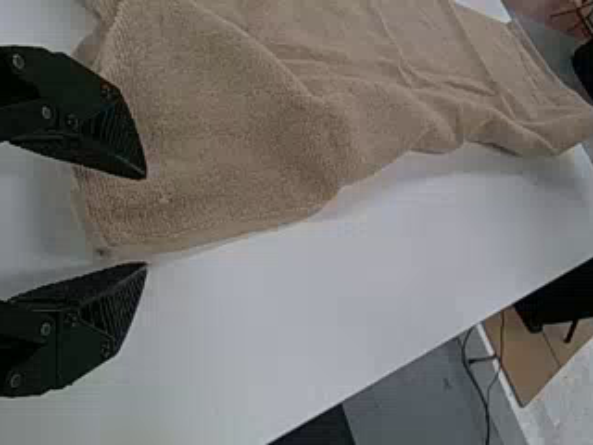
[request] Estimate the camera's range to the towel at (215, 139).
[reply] 26.2 centimeters
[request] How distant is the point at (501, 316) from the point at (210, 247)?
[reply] 163.2 centimeters
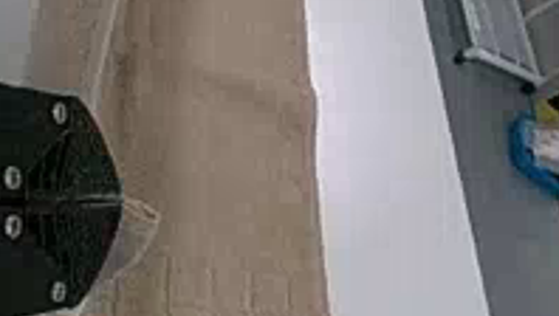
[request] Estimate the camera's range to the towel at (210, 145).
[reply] 43.1 centimeters
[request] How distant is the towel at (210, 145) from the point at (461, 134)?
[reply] 174.1 centimeters
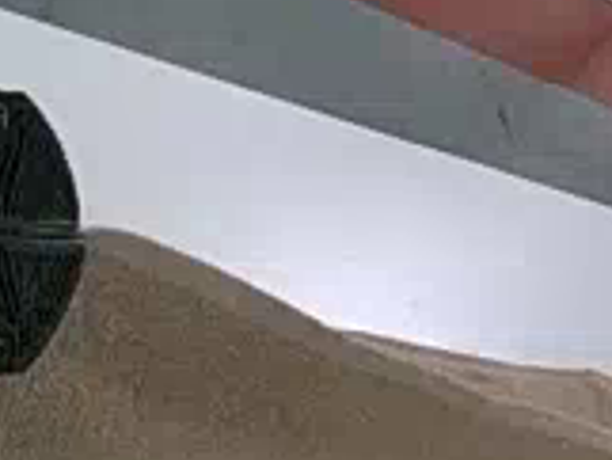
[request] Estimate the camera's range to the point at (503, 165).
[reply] 218.8 centimeters
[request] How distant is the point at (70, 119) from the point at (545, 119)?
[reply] 223.7 centimeters
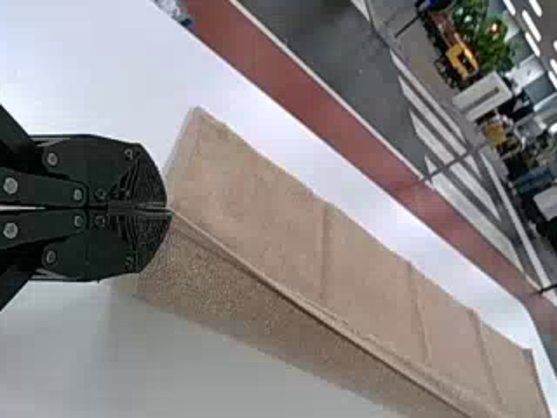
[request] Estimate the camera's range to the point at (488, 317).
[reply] 72.0 centimeters
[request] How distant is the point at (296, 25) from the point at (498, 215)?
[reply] 422.5 centimeters
